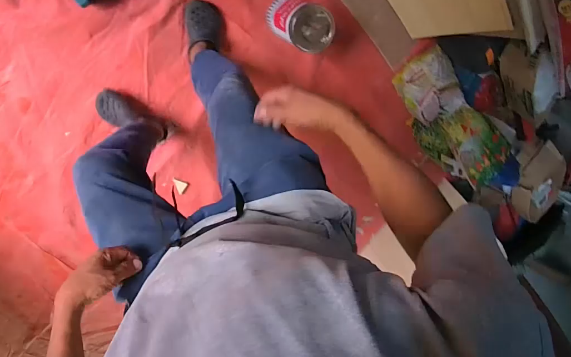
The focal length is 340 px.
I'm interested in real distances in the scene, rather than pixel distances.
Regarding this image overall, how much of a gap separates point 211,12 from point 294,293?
1.009m

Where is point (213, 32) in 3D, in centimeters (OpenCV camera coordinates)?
(-22.4, -48.7, 105.6)

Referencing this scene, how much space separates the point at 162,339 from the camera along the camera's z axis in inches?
10.43

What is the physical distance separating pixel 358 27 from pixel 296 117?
0.946 metres

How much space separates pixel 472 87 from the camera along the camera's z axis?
4.791ft

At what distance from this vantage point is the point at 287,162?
1.841 feet

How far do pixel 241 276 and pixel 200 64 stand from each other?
0.791m

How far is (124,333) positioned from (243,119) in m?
0.438

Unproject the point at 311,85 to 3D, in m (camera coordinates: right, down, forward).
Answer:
(0.115, -0.376, 1.382)

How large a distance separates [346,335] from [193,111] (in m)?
1.122

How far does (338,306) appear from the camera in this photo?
0.240 metres

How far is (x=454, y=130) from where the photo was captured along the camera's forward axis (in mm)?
1303

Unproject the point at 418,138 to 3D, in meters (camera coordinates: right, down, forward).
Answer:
(0.709, -0.185, 1.693)

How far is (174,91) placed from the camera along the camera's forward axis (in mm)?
1130

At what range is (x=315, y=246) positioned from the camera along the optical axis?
410 millimetres

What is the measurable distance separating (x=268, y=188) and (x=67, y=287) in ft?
1.115

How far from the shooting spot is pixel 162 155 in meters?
1.267

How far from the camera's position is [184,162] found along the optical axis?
135.4cm
